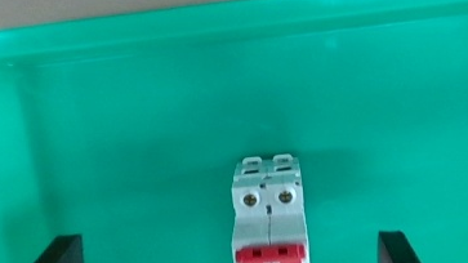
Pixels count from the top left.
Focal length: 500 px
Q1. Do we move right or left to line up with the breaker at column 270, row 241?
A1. Right

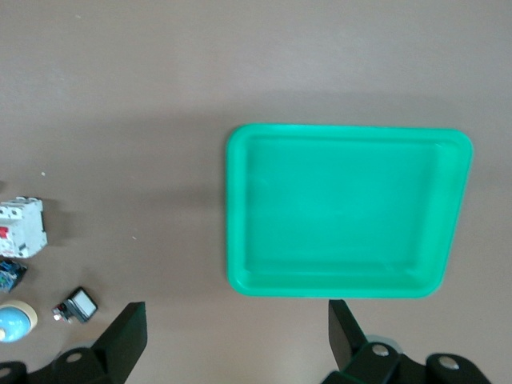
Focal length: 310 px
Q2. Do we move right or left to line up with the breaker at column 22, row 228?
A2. Left

